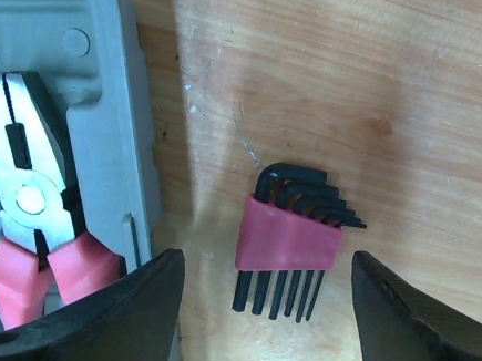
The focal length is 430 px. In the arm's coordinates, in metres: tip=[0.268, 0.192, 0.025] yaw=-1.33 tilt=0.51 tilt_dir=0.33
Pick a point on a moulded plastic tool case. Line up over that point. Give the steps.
Moulded plastic tool case: at (16, 11)
Going straight down, the gripper lands at: (267, 255)
Offset right in the picture ≈ -0.071 m
Offset up in the picture ≈ 0.079 m
Picture right, in the arm's axes = (cos(yaw), sin(yaw)) = (cos(-1.33), sin(-1.33)) = (0.238, -0.971)
Picture up, in the arm's axes = (-sin(yaw), cos(yaw)) = (0.971, 0.238)
Move = offset right × picture right + offset up × picture up = -0.071 × (0.238, -0.971) + 0.079 × (0.971, 0.238) = (0.060, 0.088) m
Goal = tip + move = (0.268, 0.192) + (0.060, 0.088) = (0.328, 0.280) m
Length of the move = √(0.060² + 0.088²) = 0.107 m
Already lined up (within 0.02 m)? 0.107 ≥ 0.02, so no
